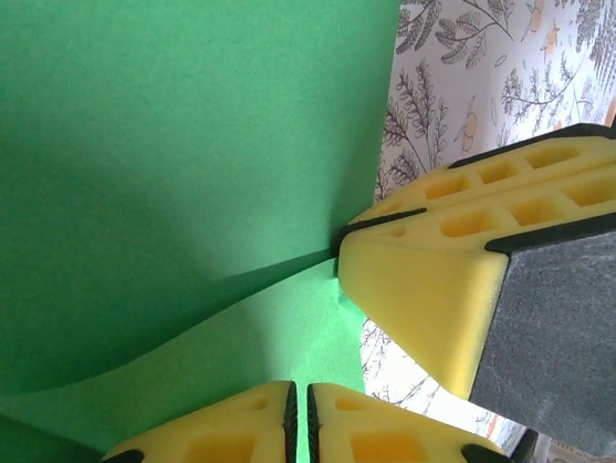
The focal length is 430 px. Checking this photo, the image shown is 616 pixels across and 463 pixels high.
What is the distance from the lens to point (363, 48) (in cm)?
9.9

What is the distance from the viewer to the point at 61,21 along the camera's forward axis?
5.2 cm

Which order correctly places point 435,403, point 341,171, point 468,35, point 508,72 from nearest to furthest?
1. point 341,171
2. point 468,35
3. point 508,72
4. point 435,403

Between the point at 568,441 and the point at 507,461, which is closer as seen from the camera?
the point at 507,461

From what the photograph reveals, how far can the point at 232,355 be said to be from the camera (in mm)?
87

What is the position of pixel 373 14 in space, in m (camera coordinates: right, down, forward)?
(0.015, -0.049, 0.099)

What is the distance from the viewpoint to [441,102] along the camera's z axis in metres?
0.135

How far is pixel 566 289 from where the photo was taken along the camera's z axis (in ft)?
0.245

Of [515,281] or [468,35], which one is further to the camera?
[468,35]

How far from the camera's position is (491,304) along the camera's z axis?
78 millimetres

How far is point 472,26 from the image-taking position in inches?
5.49

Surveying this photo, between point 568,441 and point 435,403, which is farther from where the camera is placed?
point 435,403

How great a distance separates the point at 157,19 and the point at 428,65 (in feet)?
0.280

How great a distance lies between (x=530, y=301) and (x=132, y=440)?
71 millimetres

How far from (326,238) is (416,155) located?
0.149 ft

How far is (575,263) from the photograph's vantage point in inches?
2.85

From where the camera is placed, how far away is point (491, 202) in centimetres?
9.1

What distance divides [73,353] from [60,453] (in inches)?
0.63

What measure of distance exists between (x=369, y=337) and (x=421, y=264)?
0.184 feet

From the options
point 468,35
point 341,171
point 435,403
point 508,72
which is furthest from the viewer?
point 435,403

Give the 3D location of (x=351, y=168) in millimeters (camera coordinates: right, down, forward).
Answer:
(10, -15, 105)

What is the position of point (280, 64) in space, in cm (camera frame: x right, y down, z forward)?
(-0.5, -3.1, 8.1)
